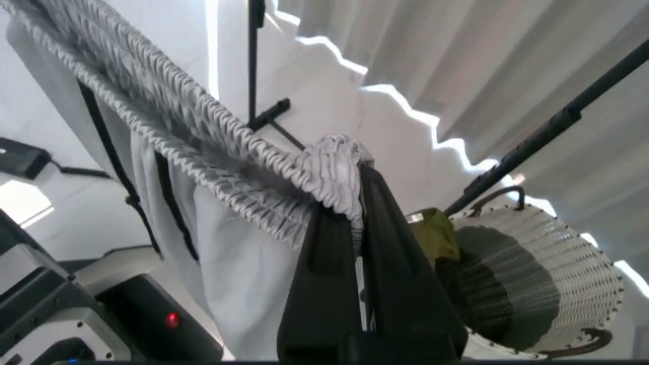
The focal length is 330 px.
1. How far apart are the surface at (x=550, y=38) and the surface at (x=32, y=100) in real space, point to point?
1.712 m
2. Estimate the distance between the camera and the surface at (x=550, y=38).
0.978 m
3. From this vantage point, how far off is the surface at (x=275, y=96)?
1.389 m
